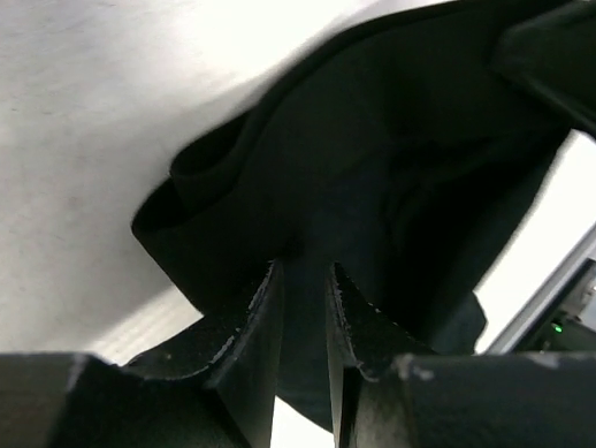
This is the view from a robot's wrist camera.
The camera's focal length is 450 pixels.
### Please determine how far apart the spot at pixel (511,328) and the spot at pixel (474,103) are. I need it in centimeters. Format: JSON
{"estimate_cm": 30.8}

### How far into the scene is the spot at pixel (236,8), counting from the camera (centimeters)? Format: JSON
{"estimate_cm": 13.0}

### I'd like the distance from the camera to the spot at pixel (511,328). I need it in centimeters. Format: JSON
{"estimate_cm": 38.8}

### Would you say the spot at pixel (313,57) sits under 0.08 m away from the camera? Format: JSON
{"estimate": false}

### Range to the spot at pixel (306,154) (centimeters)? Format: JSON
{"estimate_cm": 15.6}

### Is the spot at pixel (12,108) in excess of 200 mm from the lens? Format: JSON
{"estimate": false}

